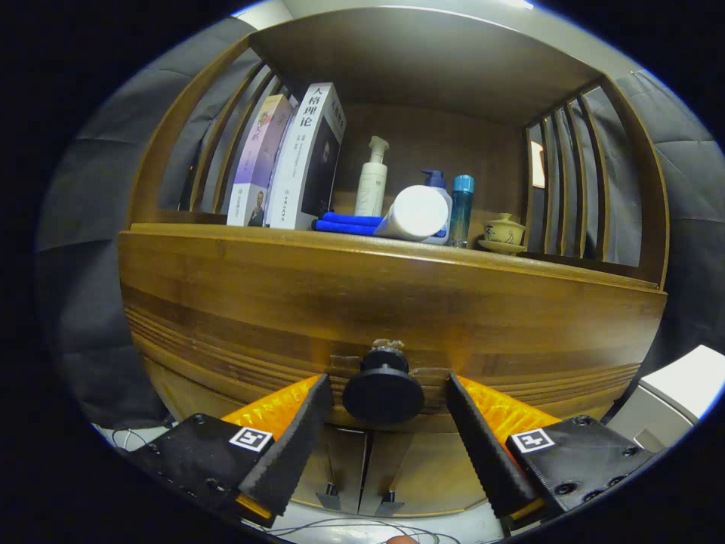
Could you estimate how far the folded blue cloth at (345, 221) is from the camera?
322 millimeters.
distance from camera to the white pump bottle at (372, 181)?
370 millimeters.
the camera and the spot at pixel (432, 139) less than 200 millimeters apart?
No.
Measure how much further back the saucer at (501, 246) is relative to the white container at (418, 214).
220 millimeters.
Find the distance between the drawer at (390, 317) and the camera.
129 millimeters.
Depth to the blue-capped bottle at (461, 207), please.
365 millimeters.
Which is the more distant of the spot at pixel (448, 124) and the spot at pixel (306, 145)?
The spot at pixel (448, 124).
